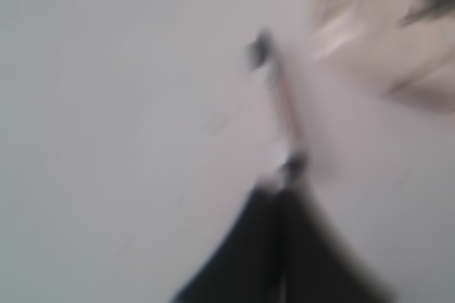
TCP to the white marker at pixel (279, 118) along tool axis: 8 inches.
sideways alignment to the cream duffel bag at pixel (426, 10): 4 inches to the right.
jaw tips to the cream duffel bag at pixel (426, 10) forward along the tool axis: 9 inches.
